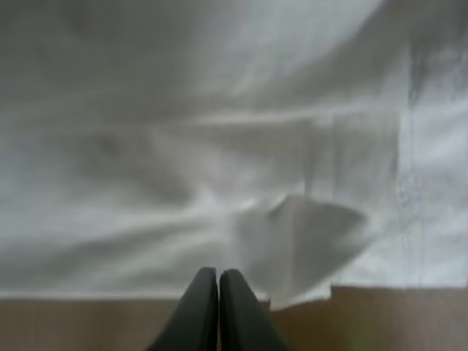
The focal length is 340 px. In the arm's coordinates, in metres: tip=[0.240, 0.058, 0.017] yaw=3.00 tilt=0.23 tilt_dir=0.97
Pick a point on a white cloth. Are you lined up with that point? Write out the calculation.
White cloth: at (159, 124)
Going straight down, the gripper lands at: (227, 208)
Gap right in the picture ≈ -0.021 m
Gap up in the picture ≈ 0.032 m
Picture right, in the arm's axes = (cos(yaw), sin(yaw)) = (cos(3.00), sin(3.00)) = (-0.990, 0.141)
Picture up, in the arm's axes = (-sin(yaw), cos(yaw)) = (-0.141, -0.990)
Move = gap right × picture right + gap up × picture up = -0.021 × (-0.990, 0.141) + 0.032 × (-0.141, -0.990) = (0.016, -0.035) m
New position = tip + move = (0.240, 0.058) + (0.016, -0.035) = (0.256, 0.023) m
Length of the move = √(0.016² + (-0.035)²) = 0.038 m
Lined up (within 0.02 m)? 0.038 ≥ 0.02, so no
